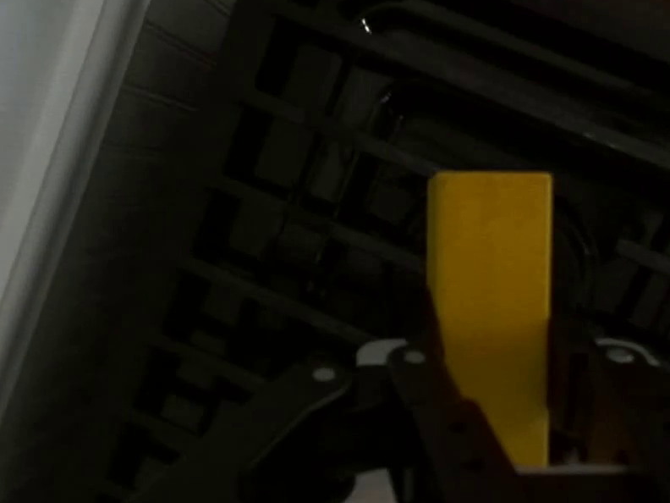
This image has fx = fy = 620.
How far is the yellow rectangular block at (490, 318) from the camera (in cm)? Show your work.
True size ≈ 2.7 cm
Endpoints: (439, 318), (549, 319)
Size in the image = √((549 − 439)² + (319 − 318)²) = 110 px
Depth = focal length × true size ÷ size in the image = 620 × 2.7 ÷ 110 = 15.2 cm
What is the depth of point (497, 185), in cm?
14.8
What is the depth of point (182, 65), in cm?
49.5
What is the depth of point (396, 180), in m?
0.383
